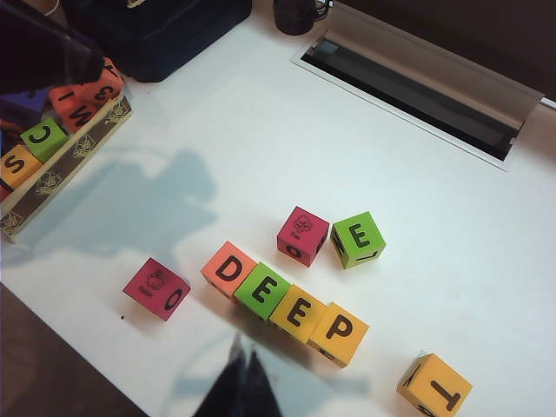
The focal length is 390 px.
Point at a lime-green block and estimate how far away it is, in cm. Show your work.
Pixel: (263, 288)
Edge pixels: (249, 307), (275, 273)
Apparent size = sqrt((275 - 249)^2 + (307 - 273)^2) = 43 px
Actual size ≈ 5.1 cm
Distance = focal length * actual size / apparent size = 390 * 5.1 / 43 = 46.3 cm
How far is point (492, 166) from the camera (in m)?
0.60
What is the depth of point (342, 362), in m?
0.44
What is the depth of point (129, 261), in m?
0.54
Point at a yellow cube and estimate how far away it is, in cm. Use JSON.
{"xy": [431, 386], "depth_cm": 42.4}
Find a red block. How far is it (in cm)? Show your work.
Pixel: (301, 236)
Edge pixels: (290, 256), (314, 215)
Apparent size = sqrt((314 - 290)^2 + (256 - 215)^2) = 48 px
Actual size ≈ 6.5 cm
Distance = focal length * actual size / apparent size = 390 * 6.5 / 48 = 52.8 cm
